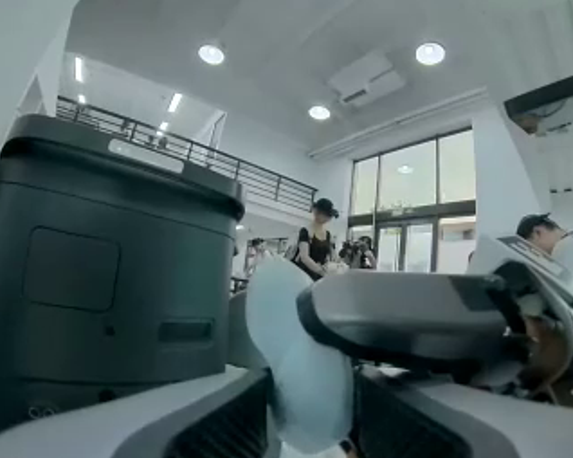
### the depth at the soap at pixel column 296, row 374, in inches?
4.0 inches.

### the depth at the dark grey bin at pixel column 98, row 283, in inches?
16.3 inches.

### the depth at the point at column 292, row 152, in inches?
252.8 inches.

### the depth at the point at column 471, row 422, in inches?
2.2 inches.

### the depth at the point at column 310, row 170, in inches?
265.1 inches.

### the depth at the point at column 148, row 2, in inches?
128.1 inches.

